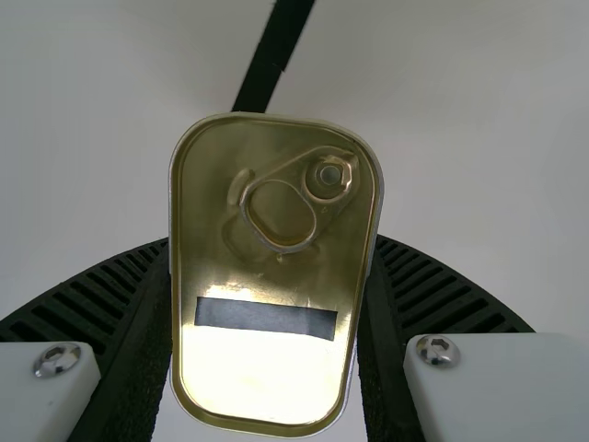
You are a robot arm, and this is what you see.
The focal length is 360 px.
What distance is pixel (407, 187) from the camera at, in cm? 22.3 cm
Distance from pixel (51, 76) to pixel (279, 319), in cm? 20.4 cm
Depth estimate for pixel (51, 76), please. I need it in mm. 205 mm
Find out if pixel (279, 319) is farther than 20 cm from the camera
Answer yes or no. no
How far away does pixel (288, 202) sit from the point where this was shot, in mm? 93 mm
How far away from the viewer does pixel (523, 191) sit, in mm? 224 mm
